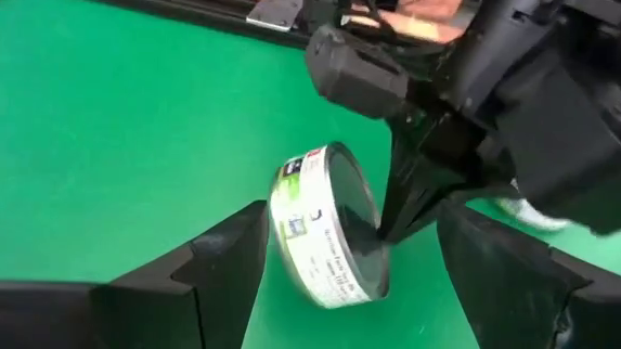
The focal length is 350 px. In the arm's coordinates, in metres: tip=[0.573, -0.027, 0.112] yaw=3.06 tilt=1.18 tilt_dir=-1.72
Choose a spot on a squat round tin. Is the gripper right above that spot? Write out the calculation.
Squat round tin: pixel (326, 228)
Spot straight below the gripper: (297, 346)
Error right in the picture ≈ 0.001 m
Error up in the picture ≈ 0.022 m
Picture right, in the arm's axes = (cos(yaw), sin(yaw)) = (cos(3.06), sin(3.06)) = (-0.997, 0.082)
Picture up, in the arm's axes = (-sin(yaw), cos(yaw)) = (-0.082, -0.997)
Move = error right · picture right + error up · picture up = 0.001 · (-0.997, 0.082) + 0.022 · (-0.082, -0.997) = (-0.003, -0.022) m
Target = tip + move = (0.573, -0.027) + (-0.003, -0.022) = (0.570, -0.049) m
Length of the move = √((-0.003)² + (-0.022)²) = 0.022 m
Lined up (within 0.02 m)? 0.022 ≥ 0.02, so no
